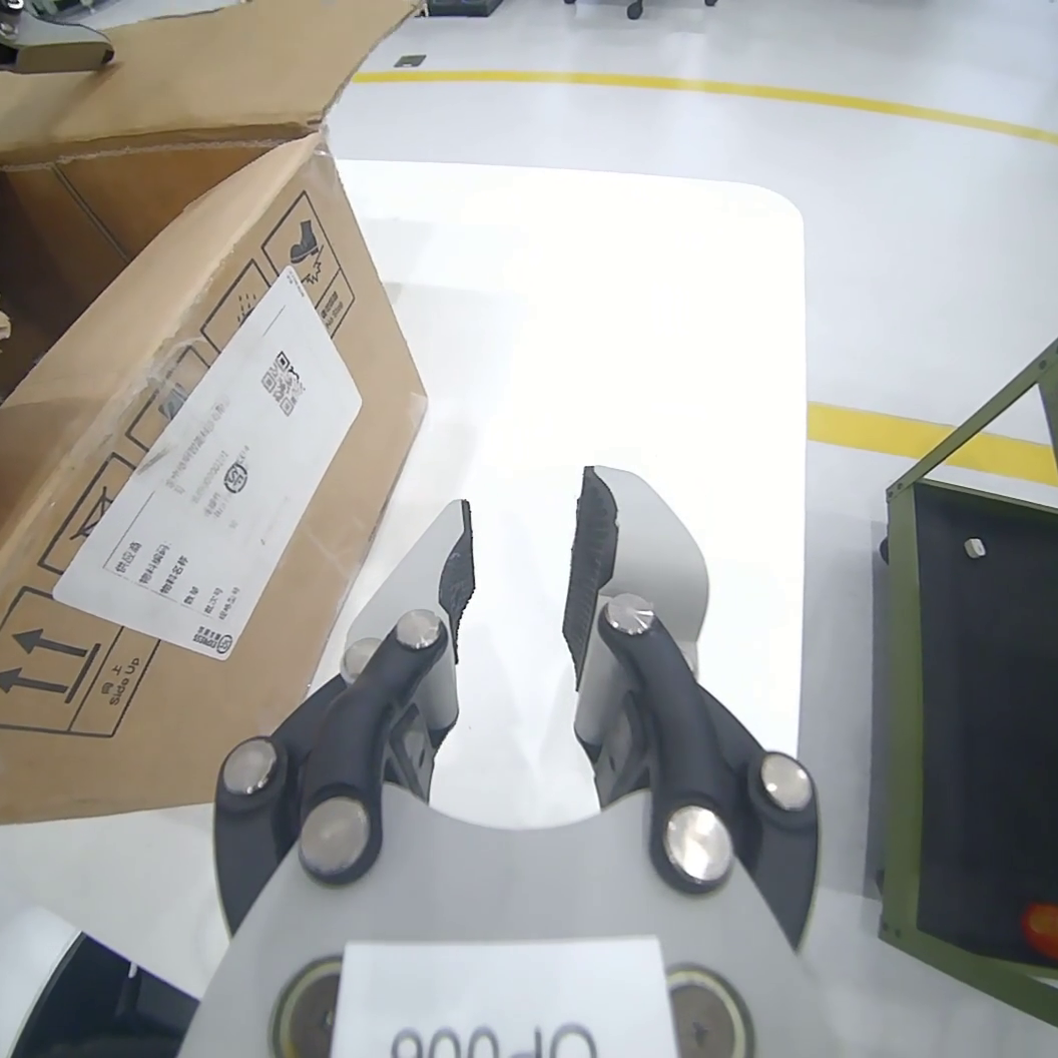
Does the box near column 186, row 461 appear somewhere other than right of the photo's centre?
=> yes
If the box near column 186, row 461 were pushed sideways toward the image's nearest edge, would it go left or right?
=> left
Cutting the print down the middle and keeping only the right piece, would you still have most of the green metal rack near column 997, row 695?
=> yes
